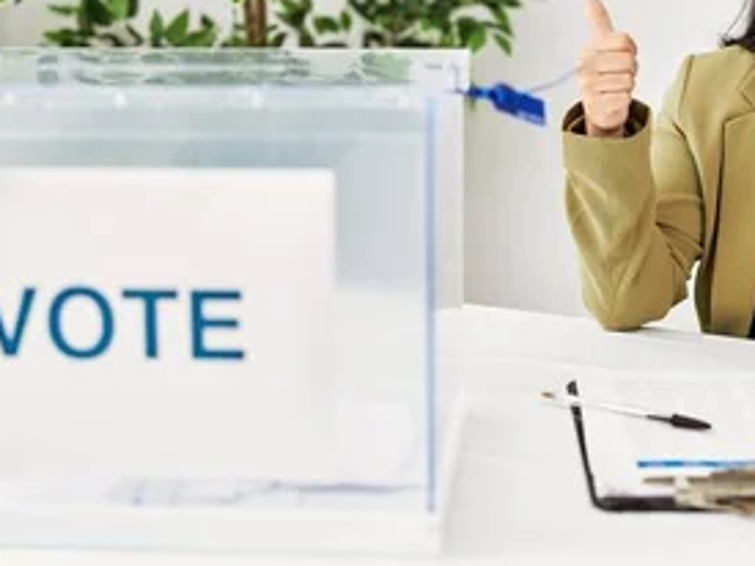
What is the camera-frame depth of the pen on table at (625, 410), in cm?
114.4
